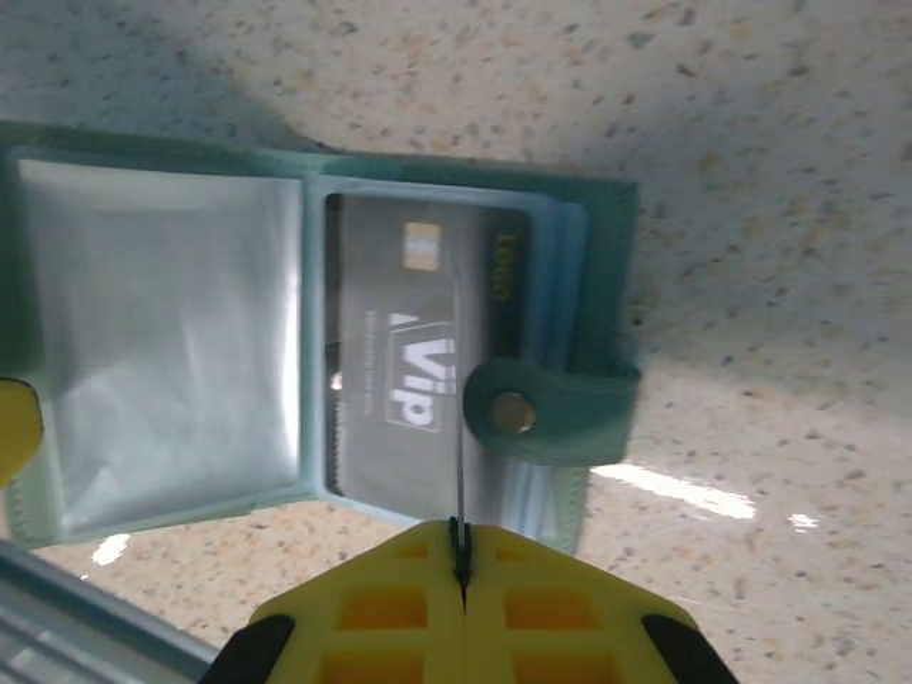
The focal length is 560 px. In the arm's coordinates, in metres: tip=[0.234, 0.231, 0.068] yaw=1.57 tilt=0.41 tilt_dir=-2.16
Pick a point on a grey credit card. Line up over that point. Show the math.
Grey credit card: at (401, 255)
Spot straight below the gripper: (522, 460)
Gap right in the image: about -0.033 m
Gap up in the image: about 0.046 m
Image right, in the arm's axes = (cos(yaw), sin(yaw)) = (cos(1.57), sin(1.57)) = (0.001, 1.000)
Image up, in the arm's axes = (-sin(yaw), cos(yaw)) = (-1.000, 0.001)
Move = gap right * image right + gap up * image up = -0.033 * (0.001, 1.000) + 0.046 * (-1.000, 0.001) = (-0.046, -0.033) m
New position = tip + move = (0.234, 0.231) + (-0.046, -0.033) = (0.188, 0.198) m
Length of the move = sqrt((-0.046)^2 + (-0.033)^2) = 0.057 m
Lined up to begin with (within 0.02 m)? 0.057 >= 0.02, so no
